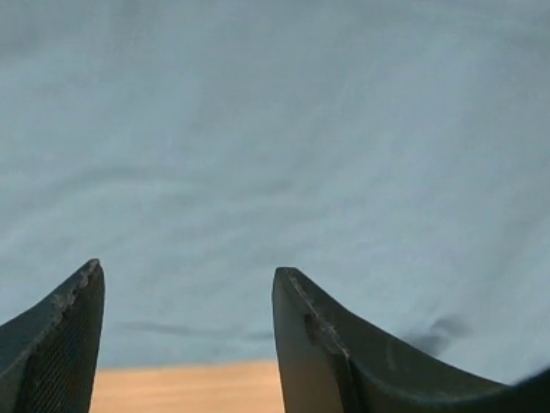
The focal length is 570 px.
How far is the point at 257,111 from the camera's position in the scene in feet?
0.87

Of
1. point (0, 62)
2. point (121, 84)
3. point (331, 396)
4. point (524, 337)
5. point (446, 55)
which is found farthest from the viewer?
point (524, 337)

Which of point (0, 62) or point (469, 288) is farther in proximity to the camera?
point (469, 288)

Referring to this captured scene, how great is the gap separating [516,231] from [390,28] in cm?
20.6

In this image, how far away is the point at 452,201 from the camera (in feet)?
1.19

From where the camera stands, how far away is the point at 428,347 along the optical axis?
0.47 meters

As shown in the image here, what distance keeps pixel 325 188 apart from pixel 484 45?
0.348 feet

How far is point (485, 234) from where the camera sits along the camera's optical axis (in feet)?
1.31

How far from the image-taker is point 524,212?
0.40 metres

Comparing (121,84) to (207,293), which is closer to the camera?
(121,84)

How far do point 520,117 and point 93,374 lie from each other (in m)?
0.29

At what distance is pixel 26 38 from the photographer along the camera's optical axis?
205 mm

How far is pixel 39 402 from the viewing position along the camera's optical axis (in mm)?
80

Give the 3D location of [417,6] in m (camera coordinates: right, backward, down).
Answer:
(0.064, -0.265, -0.091)

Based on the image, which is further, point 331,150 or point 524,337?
point 524,337

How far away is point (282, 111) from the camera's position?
0.27 meters

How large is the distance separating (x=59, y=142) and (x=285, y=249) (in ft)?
0.48

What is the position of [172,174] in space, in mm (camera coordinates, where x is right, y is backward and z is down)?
(-50, -269, -16)

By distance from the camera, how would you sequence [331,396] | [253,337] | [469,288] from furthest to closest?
[469,288]
[253,337]
[331,396]

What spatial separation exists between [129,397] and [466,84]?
0.911 feet

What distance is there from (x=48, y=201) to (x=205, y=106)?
0.09 m

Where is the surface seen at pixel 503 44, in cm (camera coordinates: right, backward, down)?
(11.4, -29.9, -8.2)

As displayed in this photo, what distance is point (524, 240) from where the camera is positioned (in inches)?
16.53
